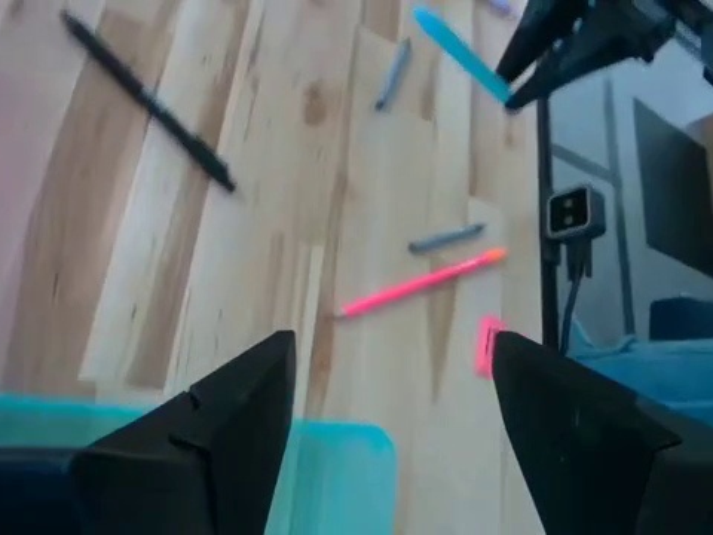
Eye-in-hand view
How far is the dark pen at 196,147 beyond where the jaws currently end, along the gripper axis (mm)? 223mm
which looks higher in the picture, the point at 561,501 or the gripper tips The gripper tips
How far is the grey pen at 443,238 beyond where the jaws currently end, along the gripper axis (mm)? 294mm
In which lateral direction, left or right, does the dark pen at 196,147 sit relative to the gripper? Left
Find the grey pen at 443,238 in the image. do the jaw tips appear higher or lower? Lower
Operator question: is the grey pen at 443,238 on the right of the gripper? Yes
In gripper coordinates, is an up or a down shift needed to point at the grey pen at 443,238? Down
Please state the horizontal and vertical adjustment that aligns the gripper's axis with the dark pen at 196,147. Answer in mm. 116mm to the left, 25mm up
